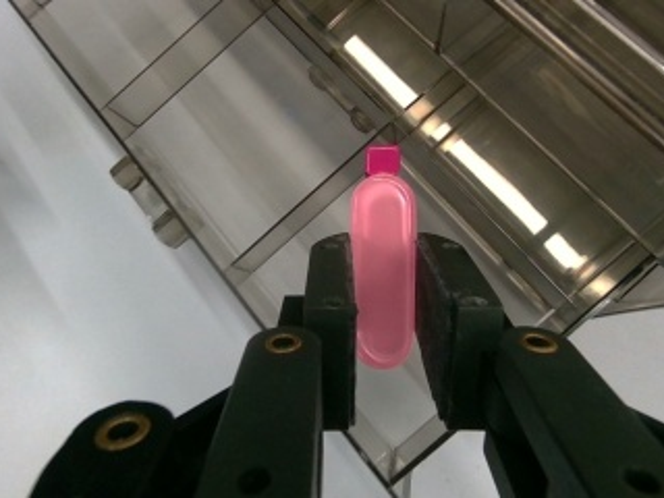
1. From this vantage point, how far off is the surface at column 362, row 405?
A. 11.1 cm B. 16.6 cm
B. 16.6 cm
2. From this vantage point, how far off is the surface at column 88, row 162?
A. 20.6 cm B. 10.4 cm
A. 20.6 cm
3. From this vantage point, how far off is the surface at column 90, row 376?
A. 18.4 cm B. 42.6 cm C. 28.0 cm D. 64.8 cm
A. 18.4 cm
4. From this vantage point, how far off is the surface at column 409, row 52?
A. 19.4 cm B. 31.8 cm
A. 19.4 cm
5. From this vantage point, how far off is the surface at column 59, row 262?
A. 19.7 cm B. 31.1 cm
A. 19.7 cm
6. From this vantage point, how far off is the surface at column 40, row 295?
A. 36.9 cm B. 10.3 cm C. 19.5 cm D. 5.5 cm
C. 19.5 cm
